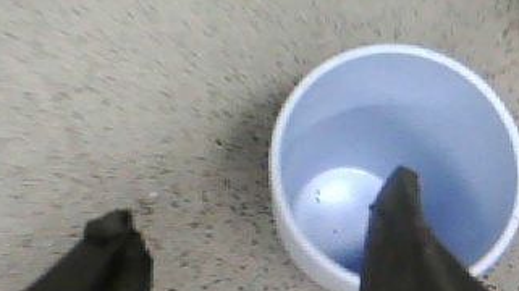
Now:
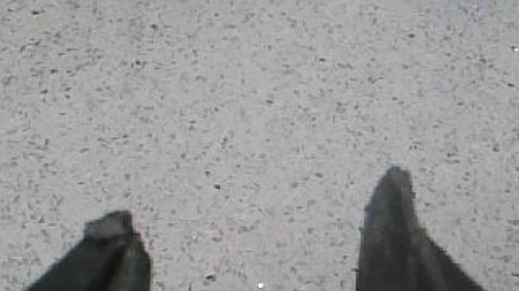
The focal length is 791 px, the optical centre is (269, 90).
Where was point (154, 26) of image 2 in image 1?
out of view
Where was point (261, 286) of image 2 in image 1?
out of view
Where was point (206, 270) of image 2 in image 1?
out of view
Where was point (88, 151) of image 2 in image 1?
out of view
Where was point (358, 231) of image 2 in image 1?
out of view
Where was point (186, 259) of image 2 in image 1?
out of view
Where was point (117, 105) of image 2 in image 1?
out of view
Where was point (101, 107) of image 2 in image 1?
out of view
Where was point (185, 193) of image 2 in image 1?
out of view
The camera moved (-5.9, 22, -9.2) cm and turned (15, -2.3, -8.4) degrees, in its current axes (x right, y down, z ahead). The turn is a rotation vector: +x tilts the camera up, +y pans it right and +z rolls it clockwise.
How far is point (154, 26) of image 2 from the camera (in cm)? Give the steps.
In image 1: out of view, so can't triangulate
Depth by eye ≈ 36.0 cm
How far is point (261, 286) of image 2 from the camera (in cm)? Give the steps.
In image 1: out of view, so can't triangulate
Depth by eye ≈ 29.5 cm
